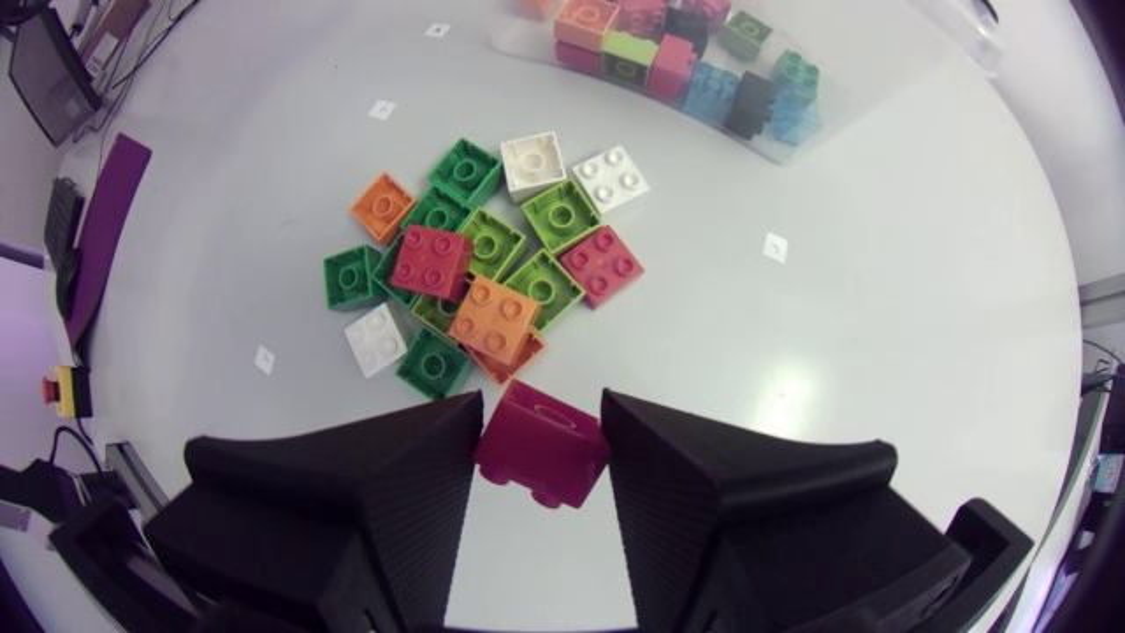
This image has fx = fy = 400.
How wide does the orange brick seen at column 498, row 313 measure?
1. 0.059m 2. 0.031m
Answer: 2
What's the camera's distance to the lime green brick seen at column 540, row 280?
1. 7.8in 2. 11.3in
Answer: 1
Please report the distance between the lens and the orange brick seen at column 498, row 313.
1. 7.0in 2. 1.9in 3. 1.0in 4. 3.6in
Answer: 1
